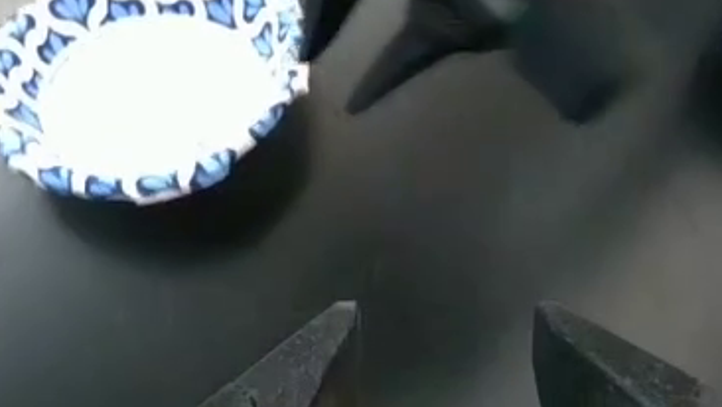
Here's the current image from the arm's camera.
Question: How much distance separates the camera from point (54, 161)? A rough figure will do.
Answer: ~33 centimetres

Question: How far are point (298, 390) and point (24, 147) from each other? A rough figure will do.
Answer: ~31 centimetres

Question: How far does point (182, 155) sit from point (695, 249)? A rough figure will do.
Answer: ~30 centimetres

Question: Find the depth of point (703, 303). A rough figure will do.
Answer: ~33 centimetres

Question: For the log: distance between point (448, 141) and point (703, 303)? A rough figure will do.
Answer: ~17 centimetres

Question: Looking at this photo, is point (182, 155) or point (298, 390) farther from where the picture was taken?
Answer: Point (182, 155)

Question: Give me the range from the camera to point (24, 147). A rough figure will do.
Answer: ~34 centimetres

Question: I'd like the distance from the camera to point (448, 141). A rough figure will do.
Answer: ~39 centimetres

